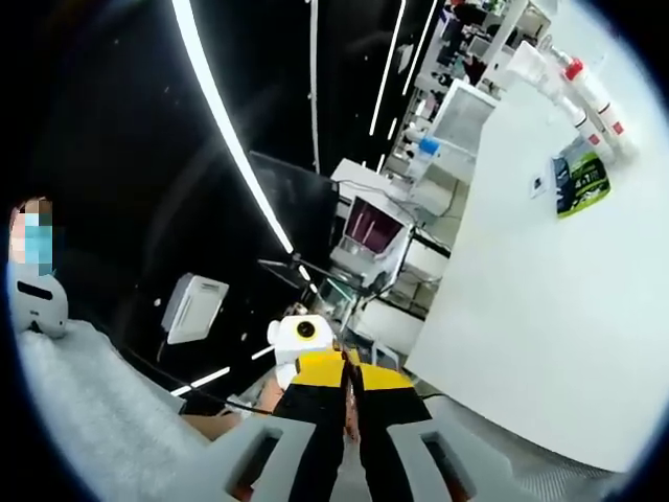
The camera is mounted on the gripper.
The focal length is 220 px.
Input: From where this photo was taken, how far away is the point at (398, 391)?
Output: 77 mm
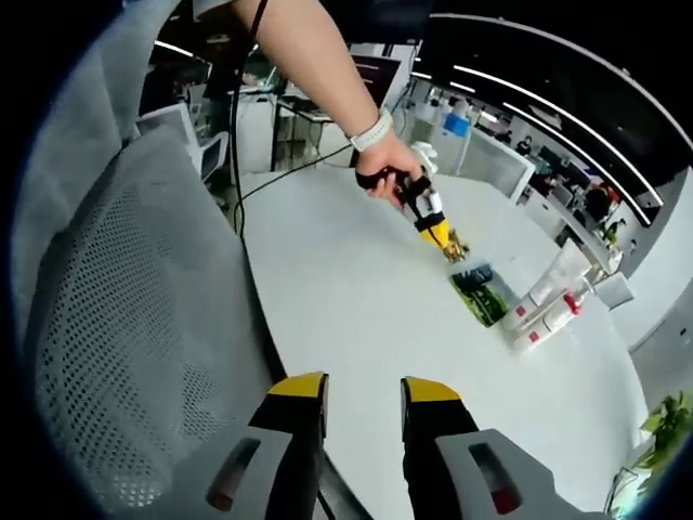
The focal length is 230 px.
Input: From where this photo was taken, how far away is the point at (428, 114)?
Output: 2649 mm
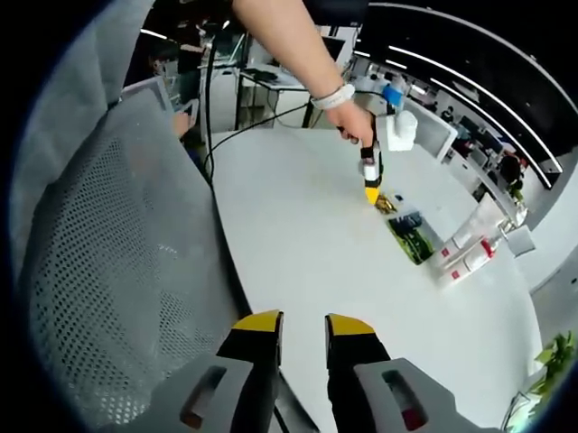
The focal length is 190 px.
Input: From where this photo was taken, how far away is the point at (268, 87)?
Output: 512 mm
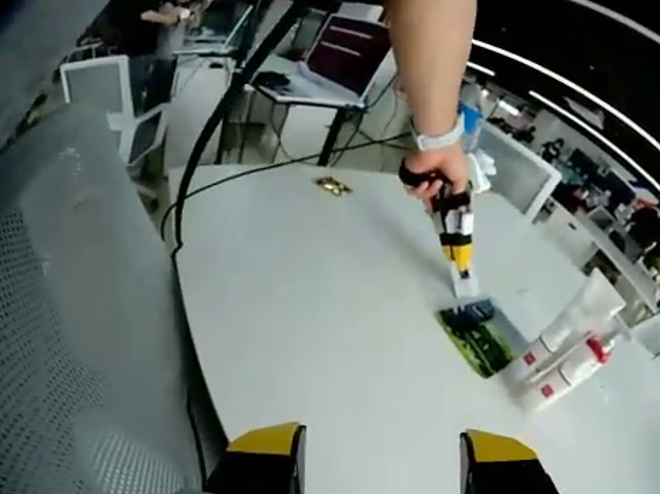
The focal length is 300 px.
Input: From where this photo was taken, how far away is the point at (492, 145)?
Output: 1116 mm
